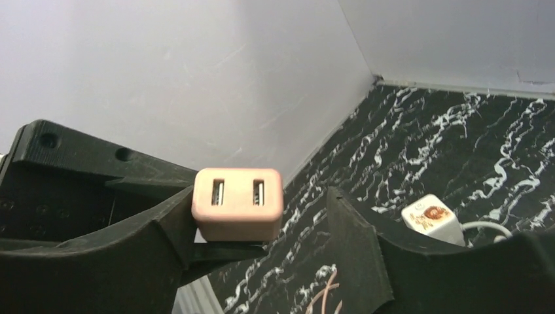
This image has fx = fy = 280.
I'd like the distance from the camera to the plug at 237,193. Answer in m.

0.125

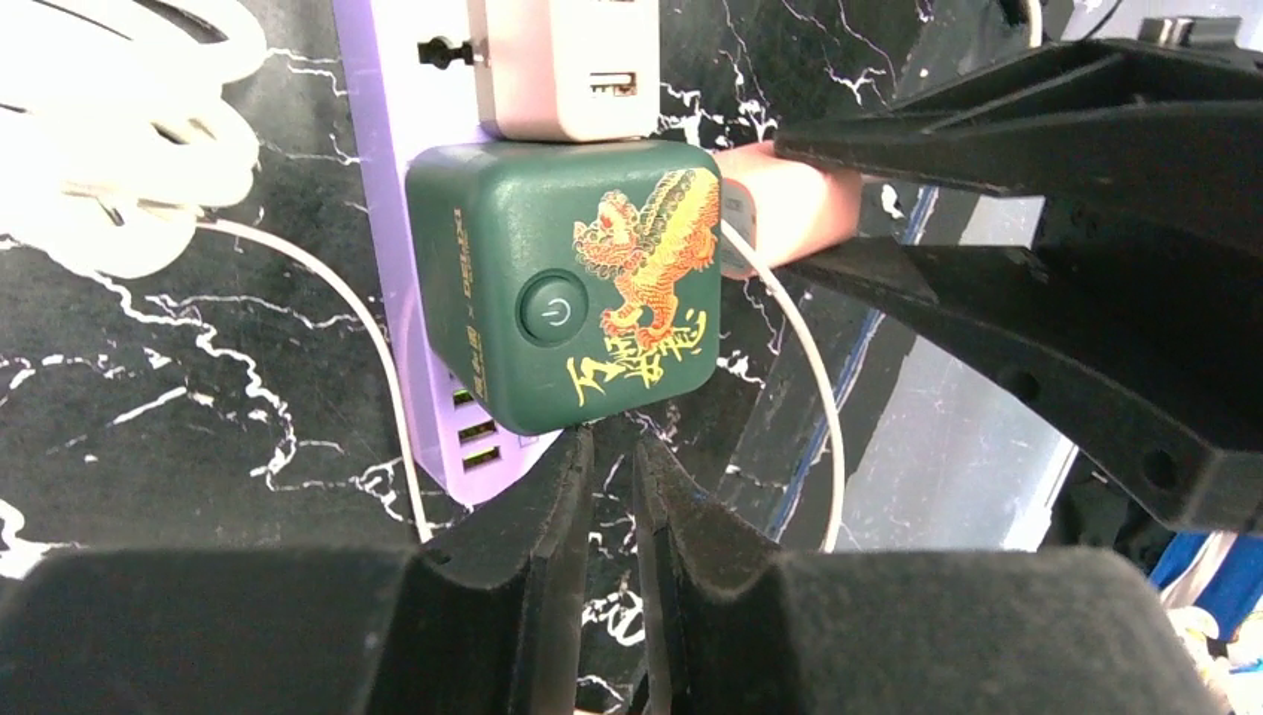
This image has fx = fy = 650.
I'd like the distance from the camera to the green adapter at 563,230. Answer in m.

0.121

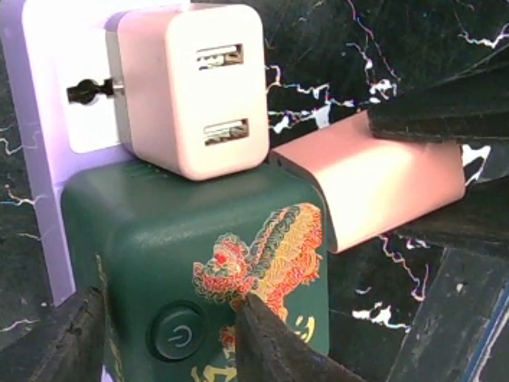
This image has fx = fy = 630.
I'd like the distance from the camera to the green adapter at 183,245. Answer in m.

0.139

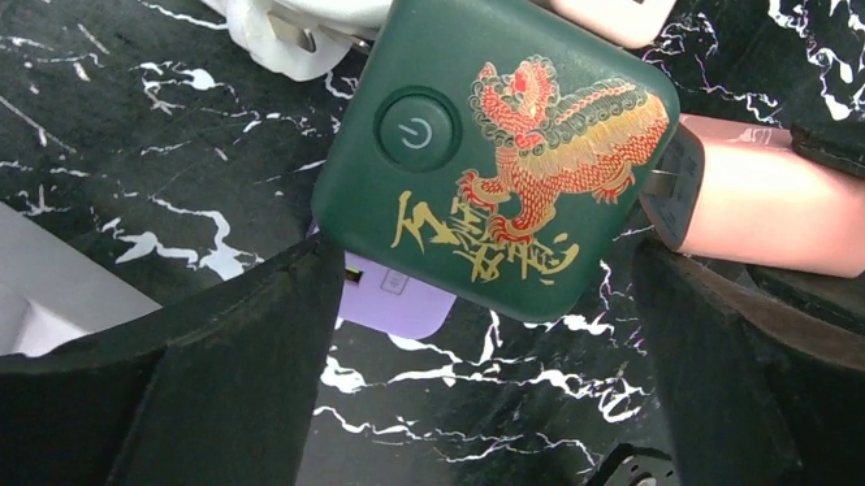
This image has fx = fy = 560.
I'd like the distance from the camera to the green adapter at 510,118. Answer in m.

0.099

